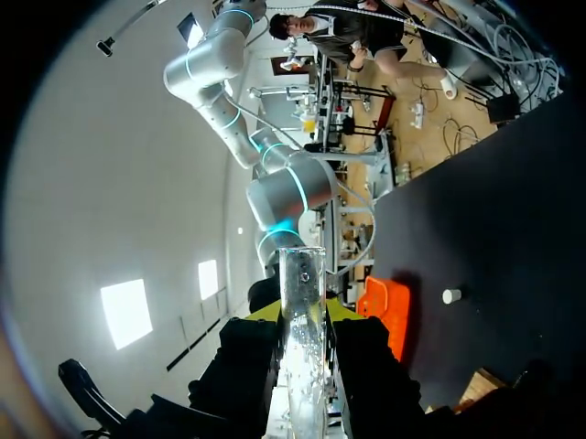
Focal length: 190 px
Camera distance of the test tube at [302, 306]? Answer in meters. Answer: roughly 0.10 m
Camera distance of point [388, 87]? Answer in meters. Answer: roughly 1.68 m
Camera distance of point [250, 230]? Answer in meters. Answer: roughly 5.26 m
